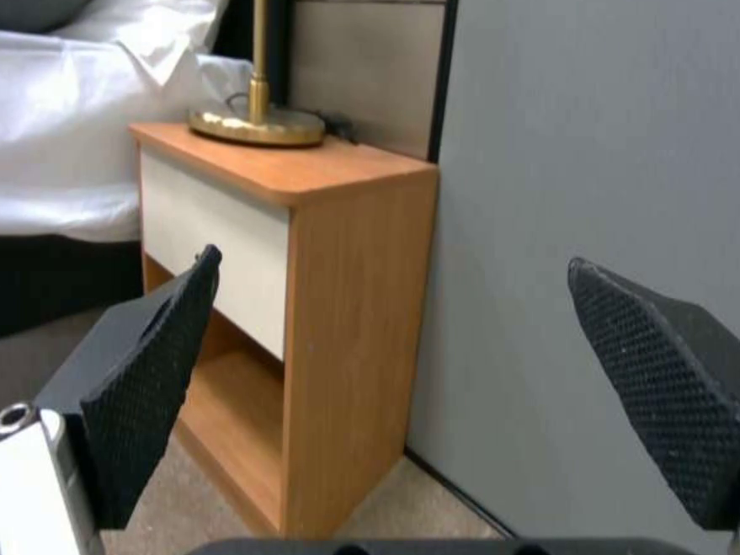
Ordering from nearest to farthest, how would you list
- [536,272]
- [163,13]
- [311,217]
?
[311,217], [536,272], [163,13]

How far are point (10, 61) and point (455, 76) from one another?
23.61 inches

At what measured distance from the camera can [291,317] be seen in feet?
1.430

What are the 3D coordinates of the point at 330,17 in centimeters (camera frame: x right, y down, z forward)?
(-7.2, -35.0, 73.5)

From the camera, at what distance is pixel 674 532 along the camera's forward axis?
1.590 ft

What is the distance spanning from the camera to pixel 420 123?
637 millimetres

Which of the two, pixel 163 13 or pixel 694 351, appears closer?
pixel 694 351

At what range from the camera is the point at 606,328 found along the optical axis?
0.354ft

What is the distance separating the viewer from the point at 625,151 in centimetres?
46.5

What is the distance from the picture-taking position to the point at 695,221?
1.420ft

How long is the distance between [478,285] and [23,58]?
67.1 cm

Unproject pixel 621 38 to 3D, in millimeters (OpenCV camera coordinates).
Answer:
(277, -197, 453)

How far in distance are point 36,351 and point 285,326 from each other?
1.657 feet

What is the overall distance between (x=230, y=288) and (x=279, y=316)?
0.338 feet

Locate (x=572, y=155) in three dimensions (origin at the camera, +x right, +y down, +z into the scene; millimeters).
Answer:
(246, -112, 503)

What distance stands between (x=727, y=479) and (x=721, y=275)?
46.0cm

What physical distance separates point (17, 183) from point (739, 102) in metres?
0.854

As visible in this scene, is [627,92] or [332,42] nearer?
[627,92]

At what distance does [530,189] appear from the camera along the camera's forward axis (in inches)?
21.27

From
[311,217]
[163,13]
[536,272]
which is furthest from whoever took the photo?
[163,13]

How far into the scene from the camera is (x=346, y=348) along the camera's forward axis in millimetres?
527

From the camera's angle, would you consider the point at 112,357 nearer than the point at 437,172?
Yes

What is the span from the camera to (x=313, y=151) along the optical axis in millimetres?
606
